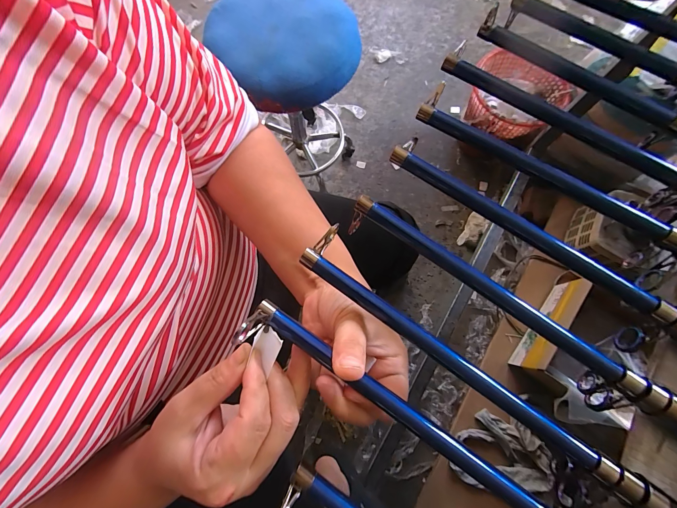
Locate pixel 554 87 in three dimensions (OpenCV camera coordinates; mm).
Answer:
(651, -502, 918)

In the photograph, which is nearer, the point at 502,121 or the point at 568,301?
the point at 568,301

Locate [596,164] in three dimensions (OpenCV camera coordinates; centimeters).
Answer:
(74.9, -25.8, 88.5)

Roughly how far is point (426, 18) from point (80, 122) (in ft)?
4.967

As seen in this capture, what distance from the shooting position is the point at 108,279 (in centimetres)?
17.6

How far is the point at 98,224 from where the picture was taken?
6.65 inches

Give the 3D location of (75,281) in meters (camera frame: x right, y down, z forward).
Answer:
(-0.144, 0.015, 0.168)

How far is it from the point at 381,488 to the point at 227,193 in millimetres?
998

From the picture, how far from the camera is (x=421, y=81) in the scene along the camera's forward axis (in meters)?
1.191

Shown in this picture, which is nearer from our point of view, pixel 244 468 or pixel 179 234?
pixel 244 468

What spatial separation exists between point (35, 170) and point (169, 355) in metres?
0.162

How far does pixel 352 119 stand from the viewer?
1.162 meters

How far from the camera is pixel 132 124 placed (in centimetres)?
18.1

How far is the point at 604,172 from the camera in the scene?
0.893 m

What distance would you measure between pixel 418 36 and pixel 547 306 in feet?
3.788

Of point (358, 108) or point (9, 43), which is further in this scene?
point (358, 108)

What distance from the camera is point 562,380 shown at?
67.1cm

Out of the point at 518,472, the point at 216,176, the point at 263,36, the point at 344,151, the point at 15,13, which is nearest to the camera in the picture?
the point at 15,13

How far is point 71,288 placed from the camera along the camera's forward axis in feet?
0.546

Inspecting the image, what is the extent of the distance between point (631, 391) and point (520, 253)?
93.4 centimetres

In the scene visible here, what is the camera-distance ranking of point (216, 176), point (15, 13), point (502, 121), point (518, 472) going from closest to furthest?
point (15, 13) < point (216, 176) < point (518, 472) < point (502, 121)

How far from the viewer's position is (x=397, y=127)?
115.4 centimetres

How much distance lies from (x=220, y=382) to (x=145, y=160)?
14.4 centimetres
